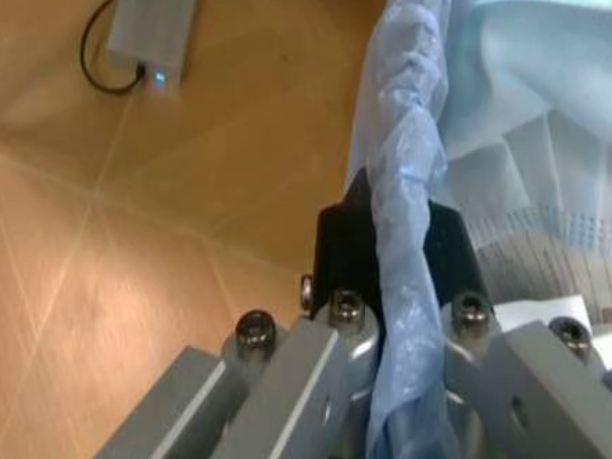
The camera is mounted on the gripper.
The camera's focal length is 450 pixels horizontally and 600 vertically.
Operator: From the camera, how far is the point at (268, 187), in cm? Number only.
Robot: 88.8
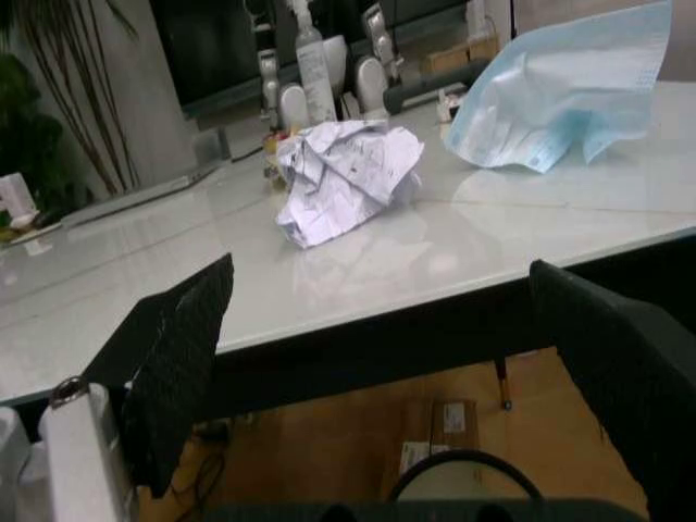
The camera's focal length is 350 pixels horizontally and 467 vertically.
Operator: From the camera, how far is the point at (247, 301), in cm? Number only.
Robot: 23.2
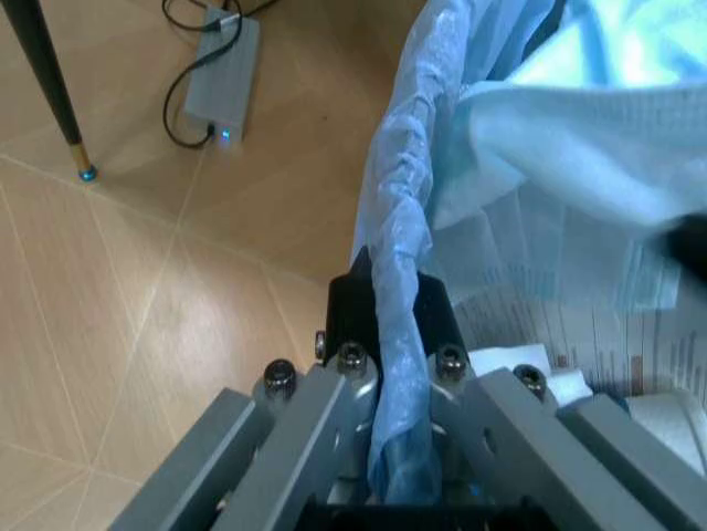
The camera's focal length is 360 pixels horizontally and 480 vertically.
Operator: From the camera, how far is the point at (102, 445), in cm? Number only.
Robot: 67.6
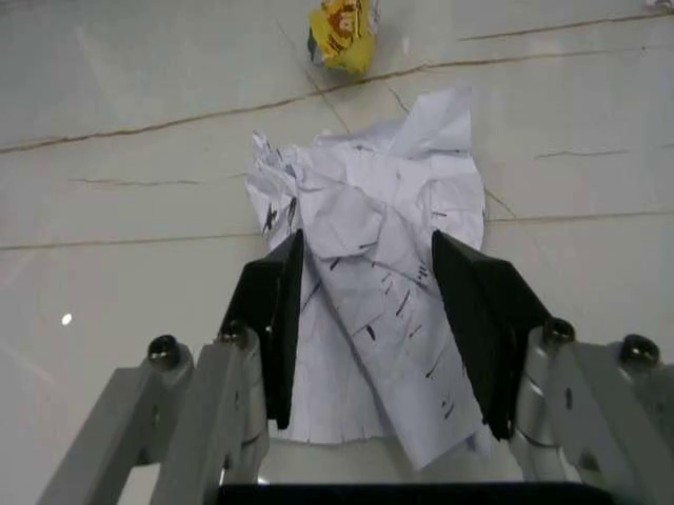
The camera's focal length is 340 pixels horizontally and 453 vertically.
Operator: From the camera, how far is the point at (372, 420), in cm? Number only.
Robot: 14.6
